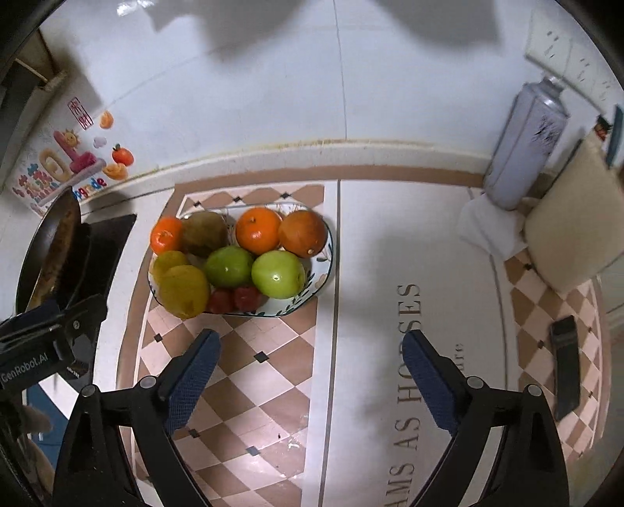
Q1. What is the distance between the camera and the spot at (229, 220)? Give it in inches.
A1. 13.3 inches.

Q2. How much farther from the camera is the spot at (144, 314) than the spot at (164, 408)? Give it in inches.
A2. 9.8 inches.

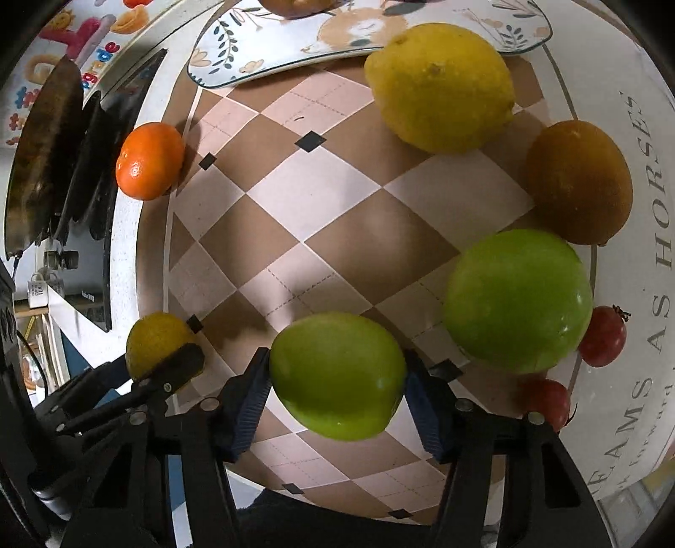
Q3. What is the distance between the camera and the spot at (482, 175)? Give it in inches.
A3. 4.2 inches.

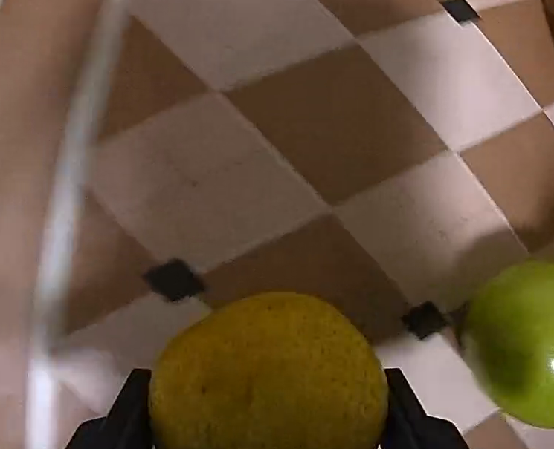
Q4. What is the distance between the camera and the spot at (339, 254)? Give it in inches.
A4. 5.5 inches.

